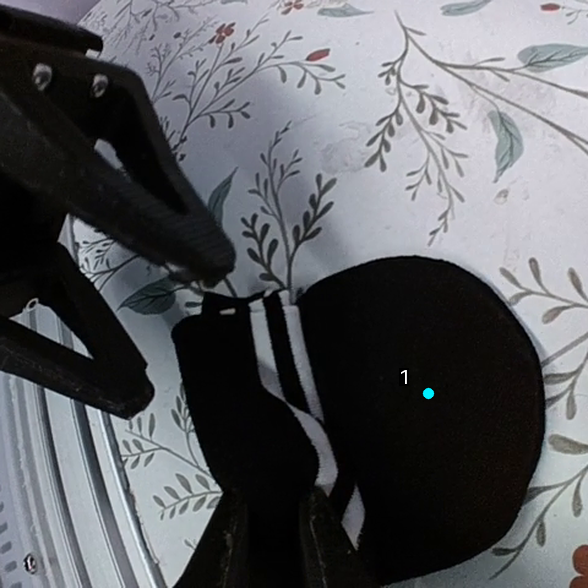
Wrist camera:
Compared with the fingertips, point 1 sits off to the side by 3.6 centimeters to the right.
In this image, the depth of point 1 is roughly 9.1 centimeters.
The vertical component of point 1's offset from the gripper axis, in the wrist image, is 2.7 centimeters up.
